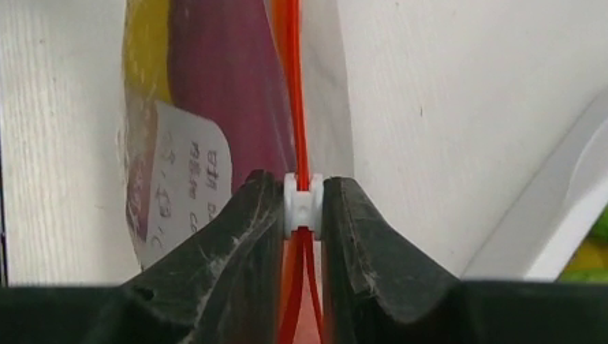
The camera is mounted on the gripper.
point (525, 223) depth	15.2 in.
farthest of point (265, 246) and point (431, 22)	Point (431, 22).
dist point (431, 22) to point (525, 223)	7.1 in.
